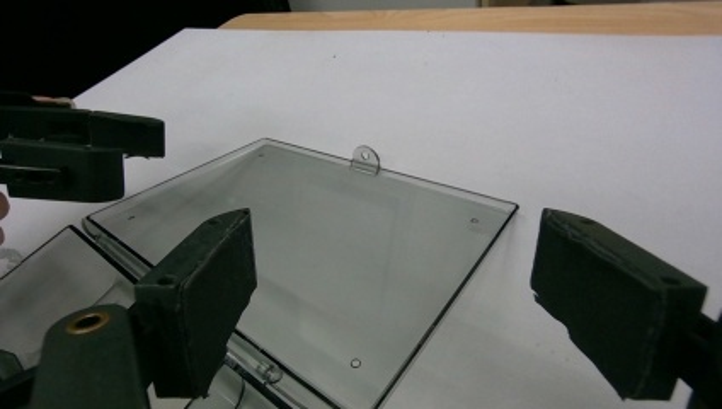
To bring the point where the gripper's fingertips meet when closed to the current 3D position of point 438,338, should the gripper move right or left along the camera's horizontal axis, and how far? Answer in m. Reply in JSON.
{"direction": "right", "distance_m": 0.022}

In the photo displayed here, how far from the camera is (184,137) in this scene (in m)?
0.314

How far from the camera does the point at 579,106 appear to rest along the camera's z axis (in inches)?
8.34

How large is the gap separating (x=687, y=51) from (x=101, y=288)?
0.369m

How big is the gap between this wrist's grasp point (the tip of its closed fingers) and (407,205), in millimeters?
85

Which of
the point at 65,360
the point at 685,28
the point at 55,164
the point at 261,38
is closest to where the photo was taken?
the point at 65,360

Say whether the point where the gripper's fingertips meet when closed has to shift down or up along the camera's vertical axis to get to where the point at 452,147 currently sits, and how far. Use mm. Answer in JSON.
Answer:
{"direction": "up", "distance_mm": 40}

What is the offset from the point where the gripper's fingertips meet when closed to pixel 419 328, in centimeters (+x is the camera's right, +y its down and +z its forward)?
(1.5, 4.3, 3.6)

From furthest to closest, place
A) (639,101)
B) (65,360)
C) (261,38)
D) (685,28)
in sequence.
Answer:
(261,38) → (685,28) → (639,101) → (65,360)

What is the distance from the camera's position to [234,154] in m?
0.275

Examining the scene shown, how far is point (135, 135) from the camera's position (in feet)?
0.703

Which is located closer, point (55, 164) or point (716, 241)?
point (716, 241)

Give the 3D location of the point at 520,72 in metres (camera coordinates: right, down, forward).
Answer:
(0.109, -0.090, 0.251)

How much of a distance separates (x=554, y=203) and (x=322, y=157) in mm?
138

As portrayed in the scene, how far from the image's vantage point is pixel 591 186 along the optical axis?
173 millimetres

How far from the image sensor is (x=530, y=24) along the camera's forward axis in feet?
1.068

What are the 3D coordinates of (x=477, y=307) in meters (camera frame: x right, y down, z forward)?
(0.047, 0.041, 0.148)

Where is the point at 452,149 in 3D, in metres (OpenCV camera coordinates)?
(0.053, -0.032, 0.216)

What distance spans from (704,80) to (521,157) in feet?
0.358

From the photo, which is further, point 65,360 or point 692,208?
point 692,208

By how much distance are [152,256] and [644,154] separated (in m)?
0.270

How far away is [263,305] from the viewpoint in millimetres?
175

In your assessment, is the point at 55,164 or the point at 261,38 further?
the point at 261,38

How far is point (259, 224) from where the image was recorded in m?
0.215

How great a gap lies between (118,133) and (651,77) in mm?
310

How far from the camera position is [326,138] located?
10.12 inches

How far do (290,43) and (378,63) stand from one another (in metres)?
0.137
